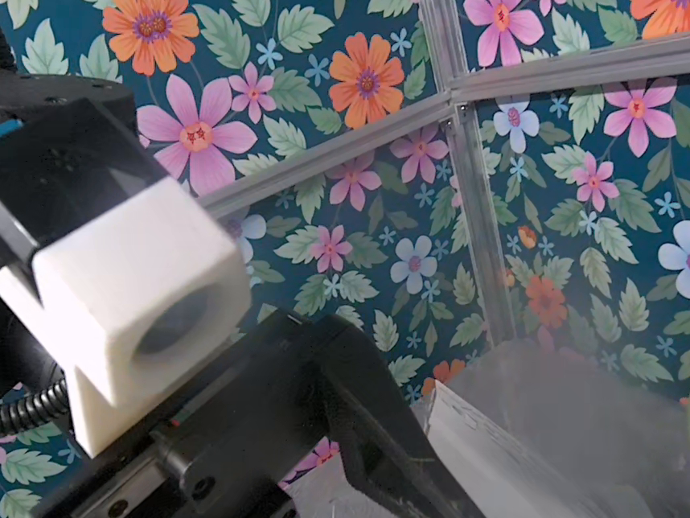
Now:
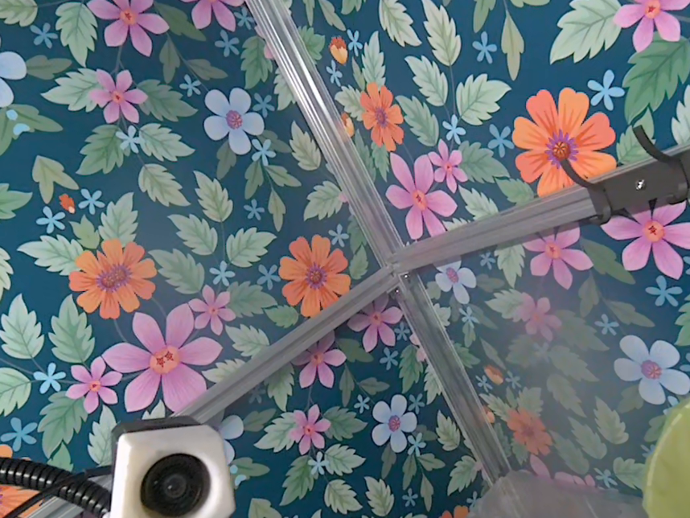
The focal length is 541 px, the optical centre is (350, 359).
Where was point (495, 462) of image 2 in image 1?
[502, 325]
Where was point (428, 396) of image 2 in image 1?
[453, 245]
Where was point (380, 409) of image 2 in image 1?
[404, 246]
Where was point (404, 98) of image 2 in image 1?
out of view
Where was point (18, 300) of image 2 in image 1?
[46, 25]
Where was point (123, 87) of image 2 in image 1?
out of view
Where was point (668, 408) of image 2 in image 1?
out of view
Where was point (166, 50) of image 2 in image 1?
out of view
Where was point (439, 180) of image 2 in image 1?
out of view
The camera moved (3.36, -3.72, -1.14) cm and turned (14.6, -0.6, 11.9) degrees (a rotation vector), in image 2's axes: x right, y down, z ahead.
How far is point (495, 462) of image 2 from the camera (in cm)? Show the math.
Match in image 1: (502, 325)
Lens distortion: small, but non-square pixels can throw off triangulation
Depth by eye ≈ 98.6 cm
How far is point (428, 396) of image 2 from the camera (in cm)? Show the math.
Match in image 1: (453, 245)
Lens distortion: small, but non-square pixels can throw off triangulation
Depth by eye ≈ 94.8 cm
